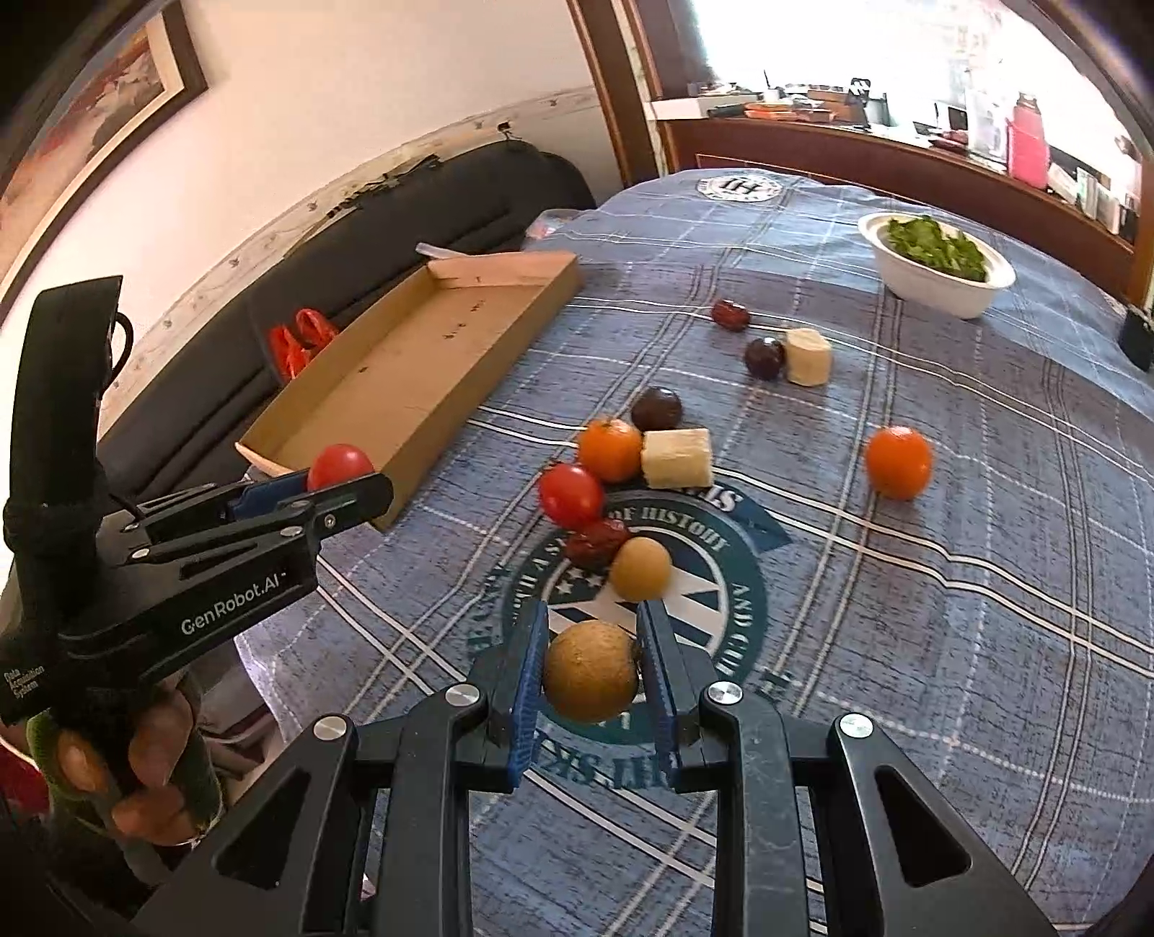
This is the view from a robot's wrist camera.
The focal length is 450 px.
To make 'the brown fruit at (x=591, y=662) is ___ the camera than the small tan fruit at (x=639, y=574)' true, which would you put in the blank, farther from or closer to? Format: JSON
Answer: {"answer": "closer to"}
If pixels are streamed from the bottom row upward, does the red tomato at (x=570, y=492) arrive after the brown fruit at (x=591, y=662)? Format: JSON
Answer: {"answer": "yes"}
